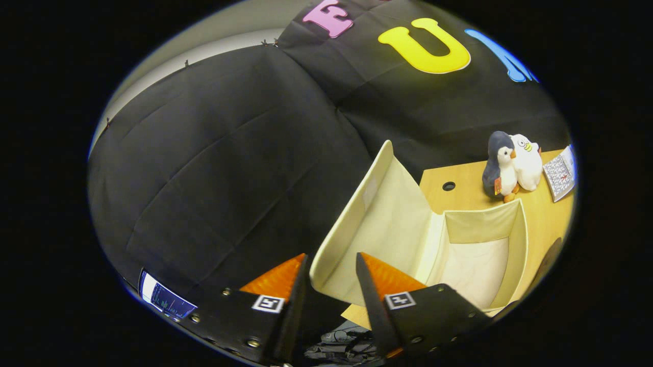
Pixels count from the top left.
i need the depth for the wooden desk at pixel 464,181
Measure in m. A rough figure will do.
=> About 0.49 m
i need the depth for point 225,138
Measure in m. A rough figure will do.
=> About 0.47 m
i need the depth for point 370,137
Measure in m. A rough figure will do.
=> About 0.84 m
i need the depth for point 256,92
Measure in m. A rough figure will do.
=> About 0.53 m
i need the depth for point 371,68
Measure in m. A rough figure will do.
=> About 0.52 m
i need the depth for point 250,113
Measure in m. A rough figure will do.
=> About 0.53 m
Estimate the real-world distance between point 225,138 and the wooden desk at pixel 464,181. Measure in m. A rough figure will do.
=> About 0.90 m
What's the distance between point 250,113 and point 256,92? Measure in m. A rough figure will do.
=> About 0.13 m
